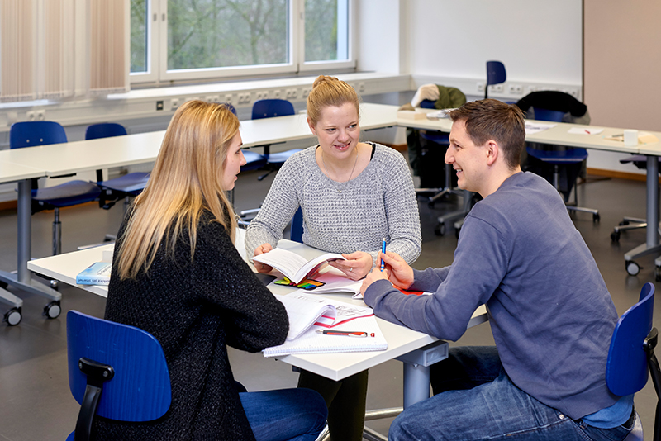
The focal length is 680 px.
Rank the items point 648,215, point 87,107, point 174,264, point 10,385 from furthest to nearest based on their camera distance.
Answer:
1. point 87,107
2. point 648,215
3. point 10,385
4. point 174,264

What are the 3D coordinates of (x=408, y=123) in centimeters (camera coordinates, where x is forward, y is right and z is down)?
(530, 61, -75)

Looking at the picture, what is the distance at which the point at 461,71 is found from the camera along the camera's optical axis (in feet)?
25.5

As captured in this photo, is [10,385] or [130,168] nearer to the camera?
[10,385]

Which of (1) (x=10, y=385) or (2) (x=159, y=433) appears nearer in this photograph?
(2) (x=159, y=433)

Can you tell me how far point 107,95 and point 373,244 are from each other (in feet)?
13.5

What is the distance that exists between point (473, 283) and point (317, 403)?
0.51 metres

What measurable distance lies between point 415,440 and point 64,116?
479 centimetres

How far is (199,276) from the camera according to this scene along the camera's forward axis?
1.40m

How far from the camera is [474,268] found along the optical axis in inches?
58.6

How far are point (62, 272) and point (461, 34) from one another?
647cm

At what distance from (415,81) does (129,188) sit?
4.89 meters

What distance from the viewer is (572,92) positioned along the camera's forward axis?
22.4ft

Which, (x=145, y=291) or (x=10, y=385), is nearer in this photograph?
(x=145, y=291)

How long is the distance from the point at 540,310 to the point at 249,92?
5.43 metres

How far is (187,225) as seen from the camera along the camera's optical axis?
1427mm

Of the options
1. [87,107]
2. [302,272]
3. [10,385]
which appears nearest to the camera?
[302,272]

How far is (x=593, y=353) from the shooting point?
58.2 inches

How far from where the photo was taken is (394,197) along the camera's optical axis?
231 centimetres

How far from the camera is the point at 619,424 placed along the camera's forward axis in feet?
4.86

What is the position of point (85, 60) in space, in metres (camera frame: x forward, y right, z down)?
(5.58, -2.00, -1.31)

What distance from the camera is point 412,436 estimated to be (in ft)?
5.01

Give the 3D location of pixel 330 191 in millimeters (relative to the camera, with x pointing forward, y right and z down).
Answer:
(2334, -1, -100)
